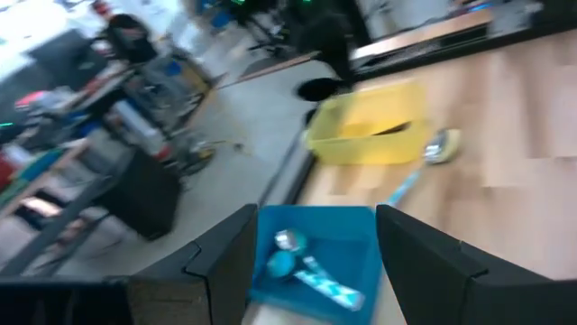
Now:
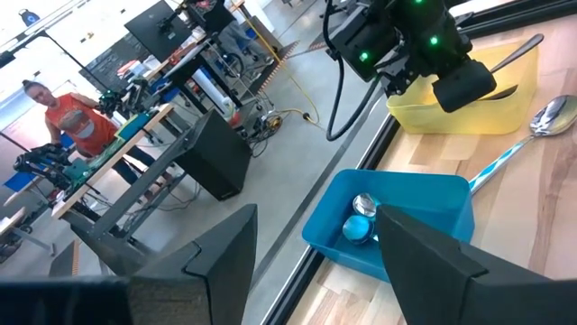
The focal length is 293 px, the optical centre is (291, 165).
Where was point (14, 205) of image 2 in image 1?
out of view
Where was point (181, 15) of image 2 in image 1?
[97, 45]
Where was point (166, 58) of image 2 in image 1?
[79, 89]
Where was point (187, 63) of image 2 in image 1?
[107, 95]
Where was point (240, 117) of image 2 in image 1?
[169, 150]
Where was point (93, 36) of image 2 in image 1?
out of view
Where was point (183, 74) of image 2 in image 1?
[101, 106]
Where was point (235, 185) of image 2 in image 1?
[164, 224]
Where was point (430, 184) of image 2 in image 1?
[345, 215]
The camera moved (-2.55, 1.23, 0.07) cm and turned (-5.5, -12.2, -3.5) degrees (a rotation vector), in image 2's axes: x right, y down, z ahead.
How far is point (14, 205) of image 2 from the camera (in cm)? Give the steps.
Match in image 1: out of view, so can't triangulate
Depth by eye ≈ 459.1 cm
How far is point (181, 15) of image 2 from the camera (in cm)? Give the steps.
Match in image 1: (97, 45)
Lens distortion: small
With the camera's turn undone = (97, 45) rotated by (5.5, 12.2, 3.5) degrees = (178, 16)
Parallax in x = 178 - 181 = -3 px, too small to triangulate
Depth by eye ≈ 303.9 cm
